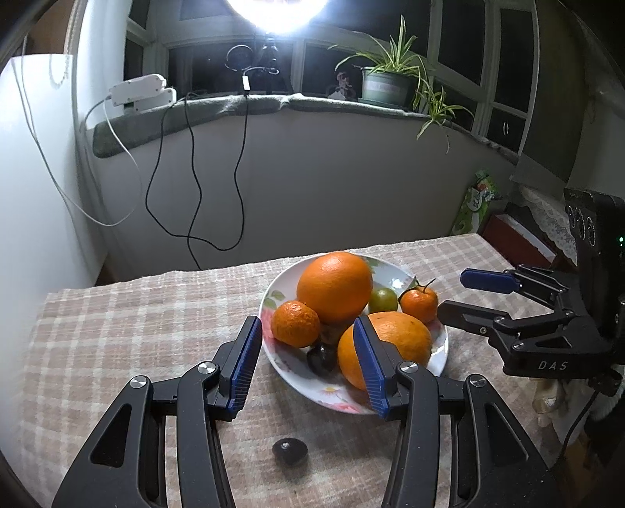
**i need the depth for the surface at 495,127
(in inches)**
54.4 in

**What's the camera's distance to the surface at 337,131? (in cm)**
49.5 cm

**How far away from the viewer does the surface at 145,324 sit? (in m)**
0.209 m

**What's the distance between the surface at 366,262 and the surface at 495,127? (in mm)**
2237 mm

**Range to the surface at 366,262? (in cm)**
27.2 cm

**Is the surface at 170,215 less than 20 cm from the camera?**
No

